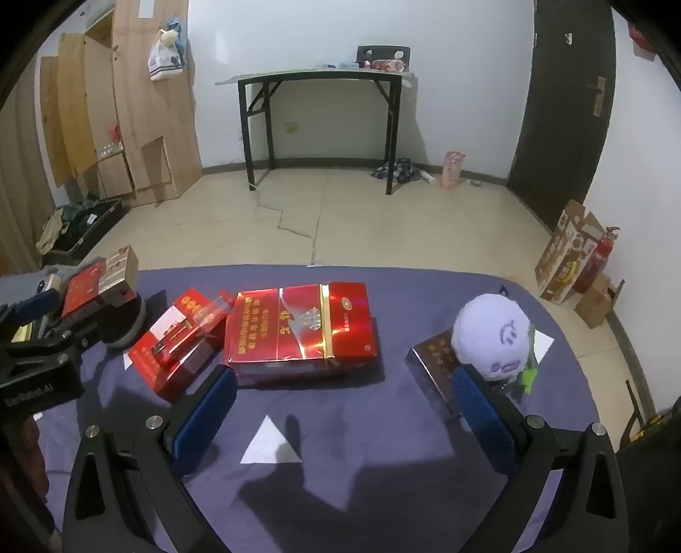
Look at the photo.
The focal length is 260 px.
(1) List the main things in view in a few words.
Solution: red boxes, round plush, dark box, table, door, fire extinguisher
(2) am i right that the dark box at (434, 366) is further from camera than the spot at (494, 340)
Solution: Yes
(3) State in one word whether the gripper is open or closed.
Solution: Open
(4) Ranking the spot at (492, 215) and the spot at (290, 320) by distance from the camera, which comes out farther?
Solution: The spot at (492, 215)
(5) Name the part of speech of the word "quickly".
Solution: adverb
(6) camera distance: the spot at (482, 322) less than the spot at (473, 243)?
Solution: Yes
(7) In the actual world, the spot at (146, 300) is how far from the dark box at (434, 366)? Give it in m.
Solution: 0.333 m
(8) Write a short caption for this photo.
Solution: Robot gripper over a purple-covered table
